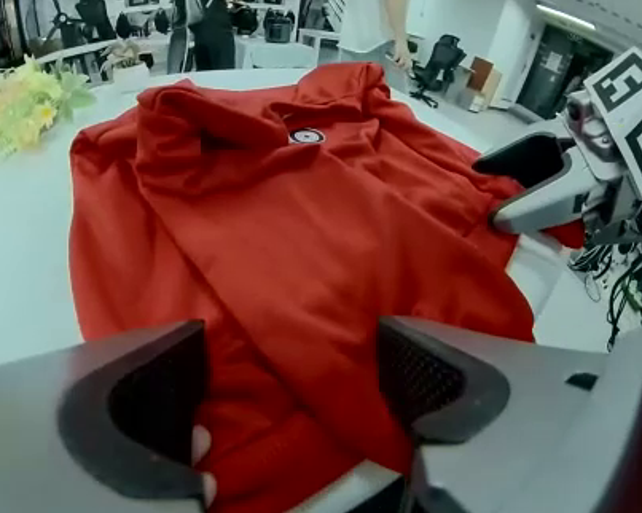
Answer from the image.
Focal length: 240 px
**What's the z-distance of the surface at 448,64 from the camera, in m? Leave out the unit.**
2.501

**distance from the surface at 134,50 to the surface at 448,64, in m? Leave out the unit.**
3.878

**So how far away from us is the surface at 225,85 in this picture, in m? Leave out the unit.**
0.334

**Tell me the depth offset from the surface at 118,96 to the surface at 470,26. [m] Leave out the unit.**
2.741

